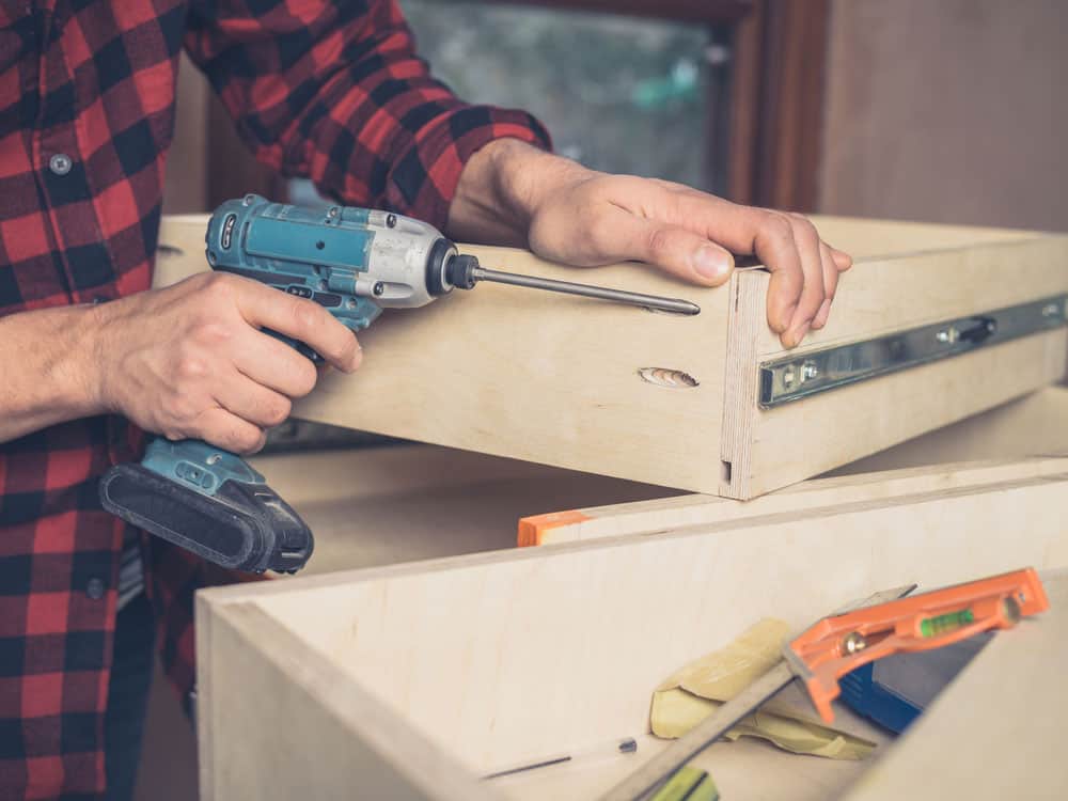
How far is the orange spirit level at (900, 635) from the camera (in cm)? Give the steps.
Edges: (804, 685), (1032, 568)
True size ~ 13.3 cm
Size in the image = sqrt((1032 - 804)**2 + (685 - 568)**2) = 256 px
Focal length ~ 1100 px
Distance from the camera = focal length * true size / size in the image = 1100 * 13.3 / 256 = 57.1 cm
